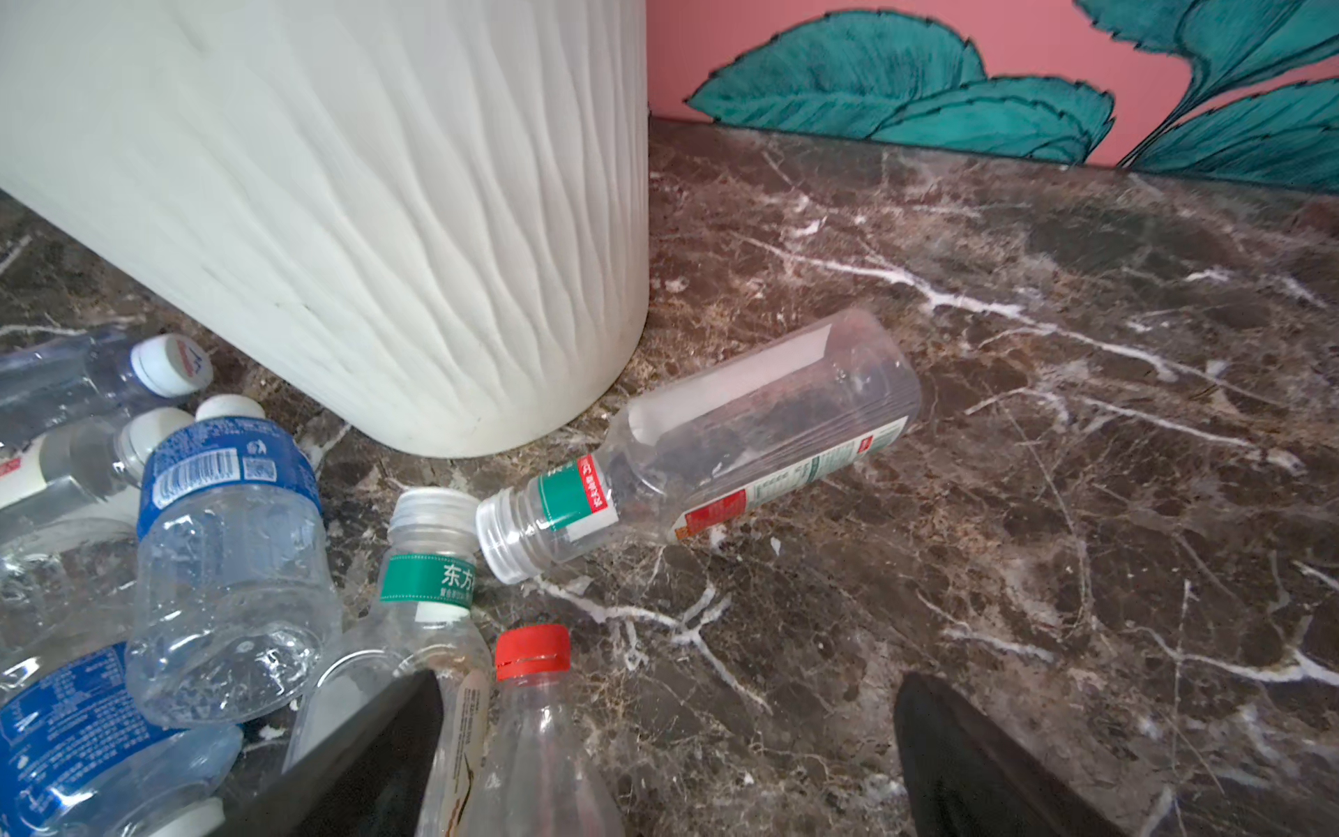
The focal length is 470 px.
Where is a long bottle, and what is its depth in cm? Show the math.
Position in the image: (750, 428)
Edge pixels: (481, 544), (906, 362)
Size in pixels = √((906 − 481)² + (544 − 362)²) = 462 px
Physical size ≈ 20.0 cm
Depth = focal length × physical size / size in pixels = 470 × 20.0 / 462 = 20.3 cm
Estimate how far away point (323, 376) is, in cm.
19.4
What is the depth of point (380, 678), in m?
0.176
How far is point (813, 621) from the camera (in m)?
0.225
